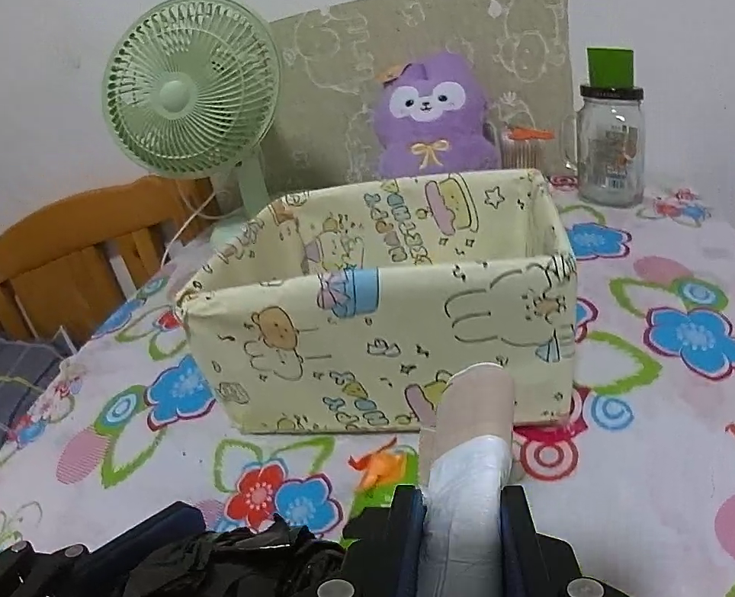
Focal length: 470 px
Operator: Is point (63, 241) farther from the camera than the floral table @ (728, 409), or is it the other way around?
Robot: Point (63, 241)
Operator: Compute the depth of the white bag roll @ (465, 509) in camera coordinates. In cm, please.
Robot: 10.2 centimetres
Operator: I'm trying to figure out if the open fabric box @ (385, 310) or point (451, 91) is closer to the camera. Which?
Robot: The open fabric box @ (385, 310)
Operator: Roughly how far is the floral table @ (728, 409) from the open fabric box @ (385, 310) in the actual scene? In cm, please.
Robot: 20.1 centimetres
